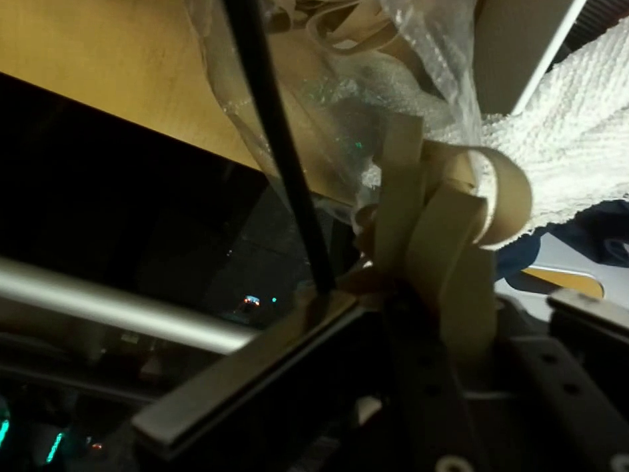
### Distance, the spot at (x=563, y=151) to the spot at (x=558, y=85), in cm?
I'd say 5.4cm.

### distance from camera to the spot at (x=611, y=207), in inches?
17.1in.

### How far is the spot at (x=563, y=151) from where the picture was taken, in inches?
It's about 12.1in away.

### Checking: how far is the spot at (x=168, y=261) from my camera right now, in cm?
Depth: 173.1cm.

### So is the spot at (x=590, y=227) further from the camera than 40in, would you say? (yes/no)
No.

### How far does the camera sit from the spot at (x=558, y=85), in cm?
It's about 26.8cm away.

